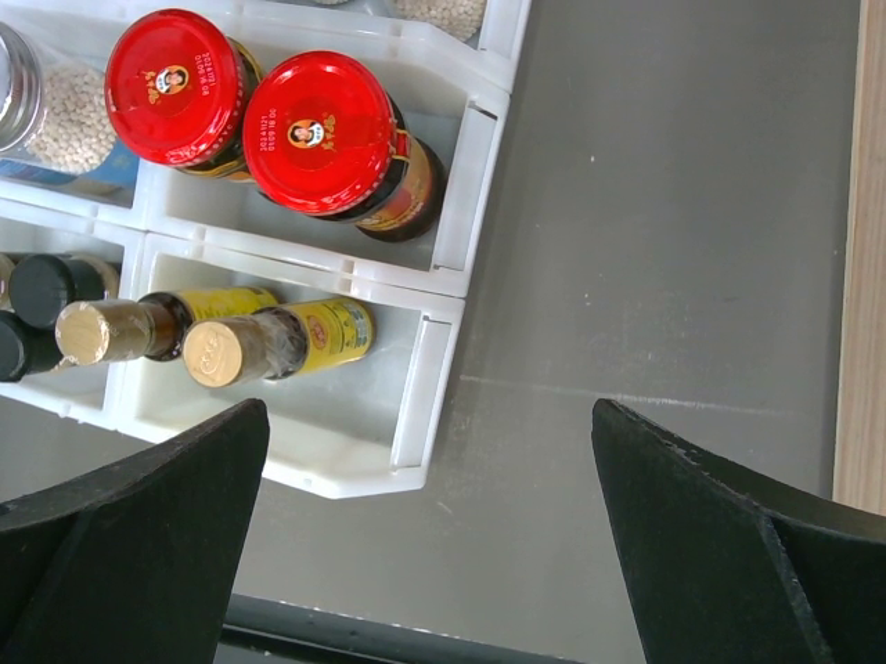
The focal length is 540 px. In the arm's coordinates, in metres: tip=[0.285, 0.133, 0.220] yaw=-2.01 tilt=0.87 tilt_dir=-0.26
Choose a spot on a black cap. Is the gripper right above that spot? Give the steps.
Black cap: at (47, 282)
Spot straight below the gripper: (497, 362)
Gap right in the image ≈ -0.229 m
Gap up in the image ≈ 0.044 m
Image right, in the arm's axes = (cos(yaw), sin(yaw)) = (cos(-2.01), sin(-2.01)) = (-0.425, -0.905)
Image up, in the arm's axes = (-sin(yaw), cos(yaw)) = (0.905, -0.425)
Move = gap right * image right + gap up * image up = -0.229 * (-0.425, -0.905) + 0.044 * (0.905, -0.425) = (0.137, 0.189) m
Target = tip + move = (0.285, 0.133) + (0.137, 0.189) = (0.422, 0.322) m
Distance to move = sqrt(0.137^2 + 0.189^2) = 0.233 m
Lined up (within 0.02 m)? 0.233 >= 0.02, so no
